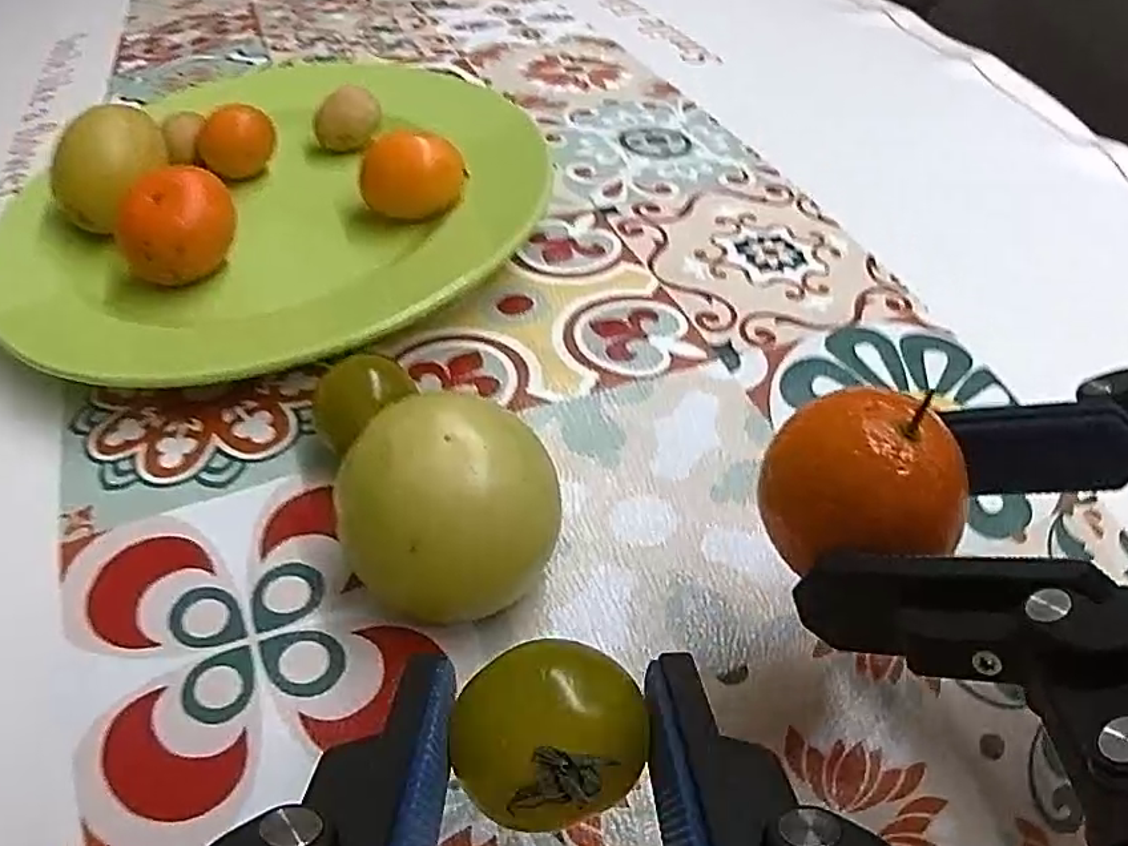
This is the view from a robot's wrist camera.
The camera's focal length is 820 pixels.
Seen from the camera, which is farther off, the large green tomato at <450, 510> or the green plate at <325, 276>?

The green plate, by depth.

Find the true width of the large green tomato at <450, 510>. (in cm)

Roughly 4.5 cm.

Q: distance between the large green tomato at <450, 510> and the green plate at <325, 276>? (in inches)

About 5.2 in apart.

